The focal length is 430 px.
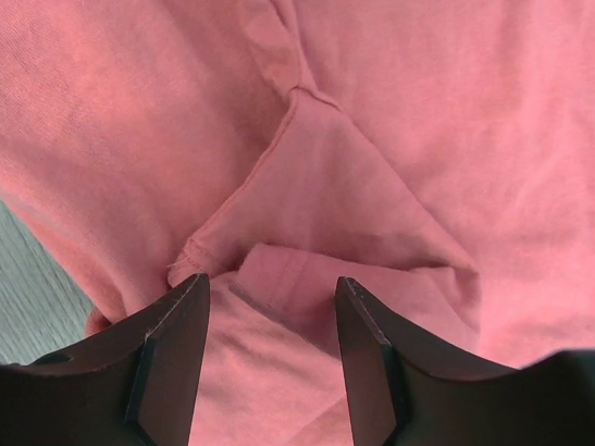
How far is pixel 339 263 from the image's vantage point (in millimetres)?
170

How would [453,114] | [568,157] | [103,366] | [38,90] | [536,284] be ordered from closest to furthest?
[103,366] < [38,90] < [453,114] < [568,157] < [536,284]

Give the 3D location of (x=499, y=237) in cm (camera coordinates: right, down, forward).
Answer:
(10.8, 0.8, 23.0)

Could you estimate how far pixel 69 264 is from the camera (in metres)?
0.154

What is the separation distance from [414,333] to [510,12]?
16.0 cm

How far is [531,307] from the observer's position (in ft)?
0.796

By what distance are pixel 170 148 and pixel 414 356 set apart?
118mm

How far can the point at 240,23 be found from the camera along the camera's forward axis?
0.146 metres

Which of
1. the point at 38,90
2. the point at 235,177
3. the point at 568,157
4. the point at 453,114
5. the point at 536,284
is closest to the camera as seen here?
the point at 38,90

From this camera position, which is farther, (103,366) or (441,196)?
(441,196)

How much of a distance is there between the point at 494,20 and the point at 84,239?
0.187 m

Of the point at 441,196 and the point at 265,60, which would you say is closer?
the point at 265,60

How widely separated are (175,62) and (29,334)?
0.121 metres

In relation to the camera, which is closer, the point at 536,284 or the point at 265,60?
the point at 265,60

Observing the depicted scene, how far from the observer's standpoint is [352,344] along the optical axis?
0.382 ft

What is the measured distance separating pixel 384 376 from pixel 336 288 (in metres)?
0.073

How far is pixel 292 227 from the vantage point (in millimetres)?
173

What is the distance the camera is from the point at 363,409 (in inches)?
3.99

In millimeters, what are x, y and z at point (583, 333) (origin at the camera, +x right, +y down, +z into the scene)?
(169, 65, 256)

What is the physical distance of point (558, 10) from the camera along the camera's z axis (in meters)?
0.194

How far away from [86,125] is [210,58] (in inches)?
1.97

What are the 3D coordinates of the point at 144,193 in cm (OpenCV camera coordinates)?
(-5.8, -1.1, 15.9)

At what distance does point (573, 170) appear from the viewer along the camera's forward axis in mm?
230
